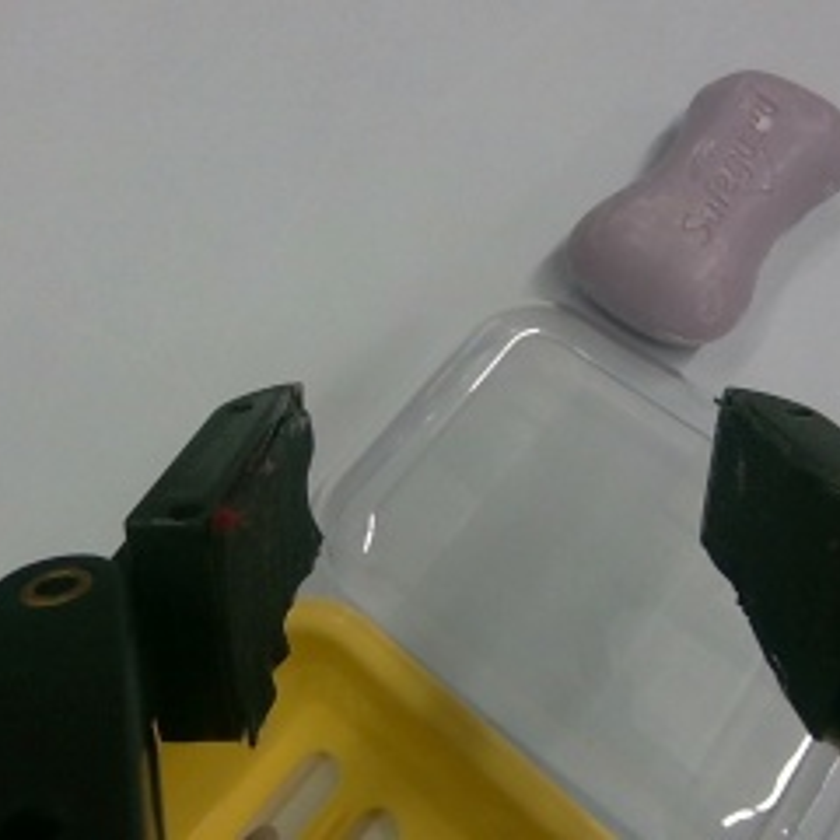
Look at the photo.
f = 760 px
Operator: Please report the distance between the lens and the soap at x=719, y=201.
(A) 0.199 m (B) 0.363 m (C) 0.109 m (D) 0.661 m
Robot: A
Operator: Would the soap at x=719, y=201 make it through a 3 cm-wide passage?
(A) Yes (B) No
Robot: B
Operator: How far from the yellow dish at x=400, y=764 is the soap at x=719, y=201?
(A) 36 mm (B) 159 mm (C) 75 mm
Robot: B
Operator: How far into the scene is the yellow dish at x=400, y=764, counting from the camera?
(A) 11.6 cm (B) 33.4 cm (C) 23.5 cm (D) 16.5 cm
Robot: D
